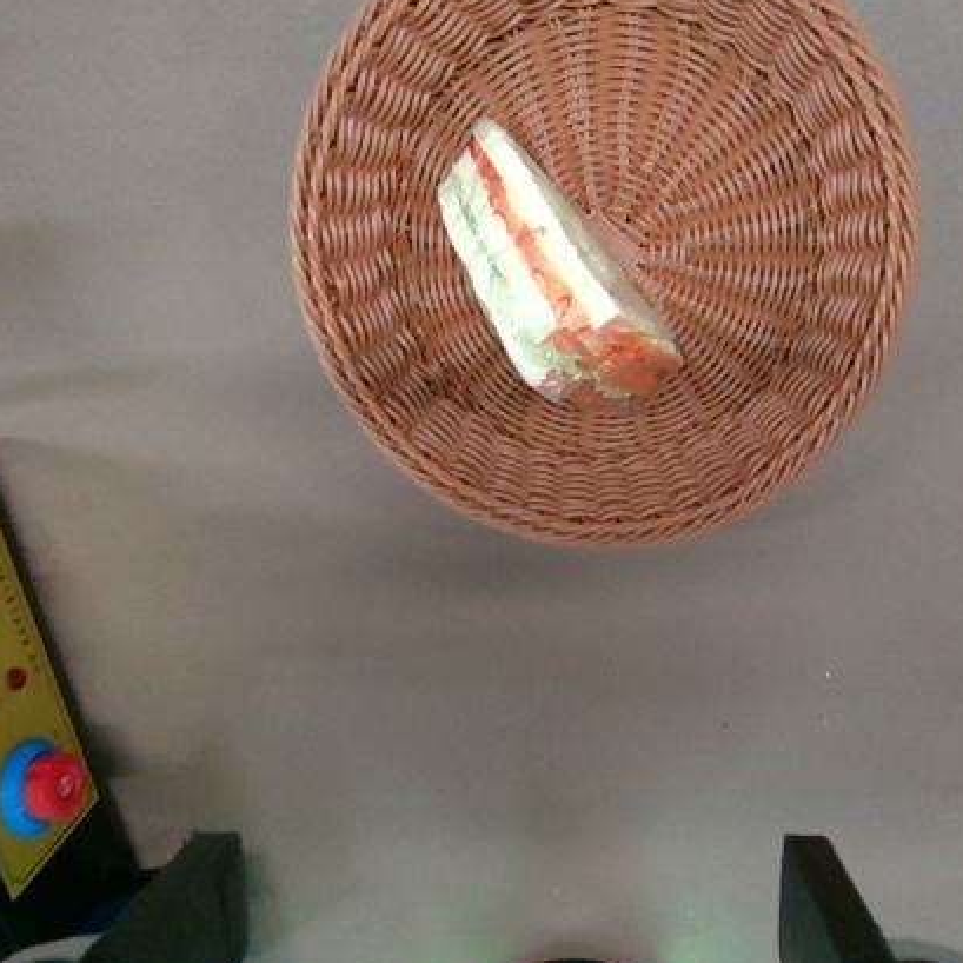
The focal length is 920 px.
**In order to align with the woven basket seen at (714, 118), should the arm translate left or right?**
right

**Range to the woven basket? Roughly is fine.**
44 cm

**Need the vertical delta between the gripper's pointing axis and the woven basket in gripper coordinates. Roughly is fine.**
up 21 cm

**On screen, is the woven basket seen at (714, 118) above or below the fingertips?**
above

